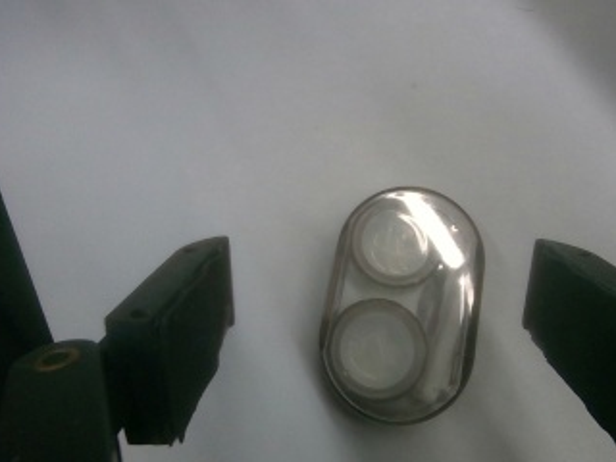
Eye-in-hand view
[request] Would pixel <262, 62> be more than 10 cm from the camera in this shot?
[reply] yes
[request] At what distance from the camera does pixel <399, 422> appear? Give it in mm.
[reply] About 102 mm from the camera.
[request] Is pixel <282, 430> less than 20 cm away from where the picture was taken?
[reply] yes
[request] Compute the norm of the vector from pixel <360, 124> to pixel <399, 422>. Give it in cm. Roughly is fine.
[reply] About 10 cm, straight-line.
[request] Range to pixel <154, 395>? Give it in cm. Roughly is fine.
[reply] Somewhere near 7 cm.
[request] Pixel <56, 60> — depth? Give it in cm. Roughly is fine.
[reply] It's 16 cm away.
